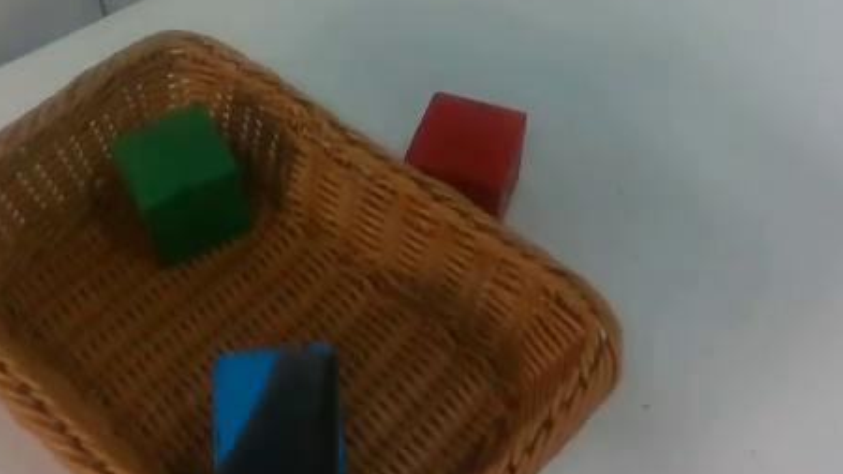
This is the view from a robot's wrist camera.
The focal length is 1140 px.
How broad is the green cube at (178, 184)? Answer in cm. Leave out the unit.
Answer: 5.2
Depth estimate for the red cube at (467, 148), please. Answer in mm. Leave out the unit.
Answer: 550
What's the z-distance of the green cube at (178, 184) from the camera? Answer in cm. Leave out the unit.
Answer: 52.7
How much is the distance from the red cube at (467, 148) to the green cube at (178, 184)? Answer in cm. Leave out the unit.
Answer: 13.8
